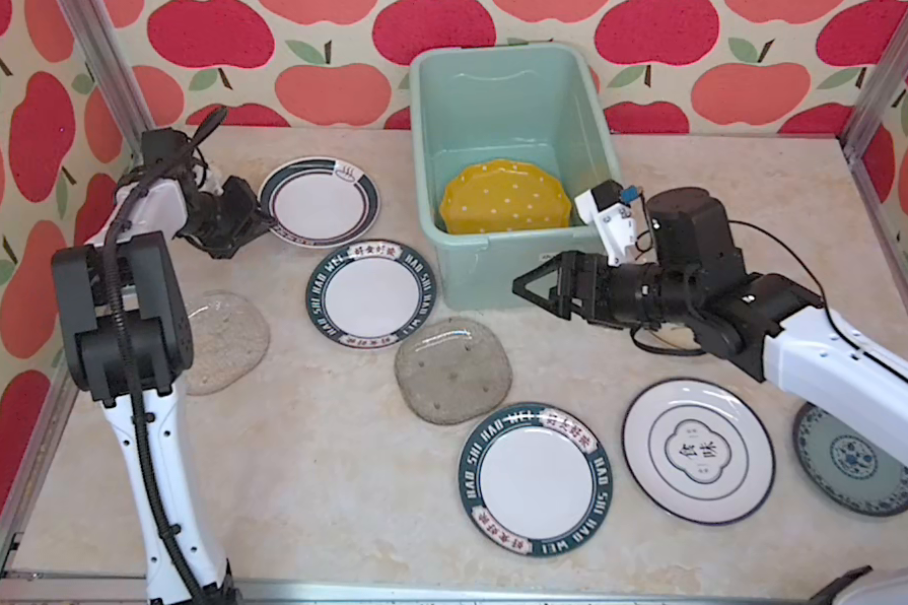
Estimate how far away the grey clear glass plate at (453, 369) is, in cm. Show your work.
Edges: (396, 369), (510, 369)
Physical span ≈ 14.9 cm
Span in the image = 510 − 396 = 114 px
Focal length ≈ 740 px
Depth = focal length × physical span ÷ span in the image = 740 × 14.9 ÷ 114 = 96.7 cm
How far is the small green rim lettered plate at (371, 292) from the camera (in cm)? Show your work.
Edges: (306, 292), (436, 292)
Physical span ≈ 18.1 cm
Span in the image = 436 − 306 = 130 px
Depth = focal length × physical span ÷ span in the image = 740 × 18.1 ÷ 130 = 103.0 cm
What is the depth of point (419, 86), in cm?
104.2
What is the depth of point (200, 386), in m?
0.956
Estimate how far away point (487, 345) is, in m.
0.986
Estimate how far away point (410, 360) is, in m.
0.968
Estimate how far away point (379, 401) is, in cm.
94.4
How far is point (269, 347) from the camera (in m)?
0.979
